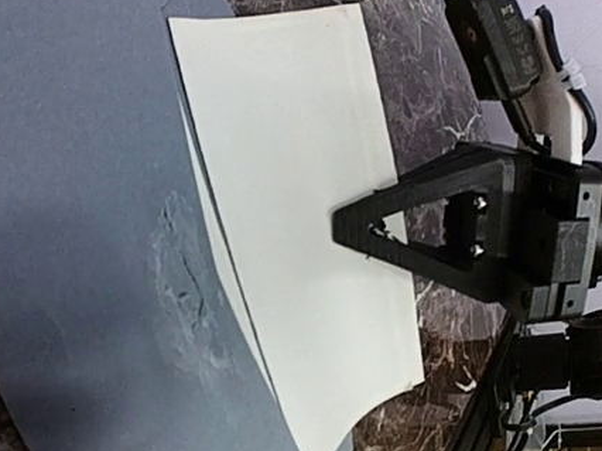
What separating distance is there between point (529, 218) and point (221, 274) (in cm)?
12.7

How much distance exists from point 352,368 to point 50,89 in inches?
6.78

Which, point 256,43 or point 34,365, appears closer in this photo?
point 34,365

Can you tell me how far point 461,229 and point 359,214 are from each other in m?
0.051

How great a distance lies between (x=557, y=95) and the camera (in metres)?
0.185

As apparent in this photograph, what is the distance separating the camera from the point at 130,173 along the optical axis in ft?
0.453

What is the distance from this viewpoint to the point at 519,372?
45.6cm

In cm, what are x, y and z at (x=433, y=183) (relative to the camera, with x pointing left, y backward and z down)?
(-5.6, -20.0, -1.8)

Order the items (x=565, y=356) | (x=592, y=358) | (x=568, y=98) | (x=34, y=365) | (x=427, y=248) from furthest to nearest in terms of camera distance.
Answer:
(x=565, y=356) → (x=592, y=358) → (x=427, y=248) → (x=568, y=98) → (x=34, y=365)

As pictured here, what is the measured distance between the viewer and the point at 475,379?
0.387m

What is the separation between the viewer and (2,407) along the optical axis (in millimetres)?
95

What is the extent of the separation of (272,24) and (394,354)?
0.574 feet

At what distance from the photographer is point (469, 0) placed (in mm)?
178

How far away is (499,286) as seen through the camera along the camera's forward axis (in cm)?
20.2

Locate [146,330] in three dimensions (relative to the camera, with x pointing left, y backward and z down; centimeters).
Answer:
(4.5, -13.3, 3.0)

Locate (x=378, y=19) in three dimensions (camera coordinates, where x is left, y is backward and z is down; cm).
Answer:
(-5.6, -33.3, -15.2)

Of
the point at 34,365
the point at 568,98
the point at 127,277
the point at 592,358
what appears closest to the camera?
the point at 34,365

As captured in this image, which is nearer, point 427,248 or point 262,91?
point 262,91

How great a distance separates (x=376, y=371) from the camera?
235 millimetres

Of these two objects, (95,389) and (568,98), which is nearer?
(95,389)

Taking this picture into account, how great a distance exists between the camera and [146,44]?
15.0 cm

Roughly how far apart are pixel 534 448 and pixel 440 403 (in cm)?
40.9

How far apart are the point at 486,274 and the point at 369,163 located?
71mm
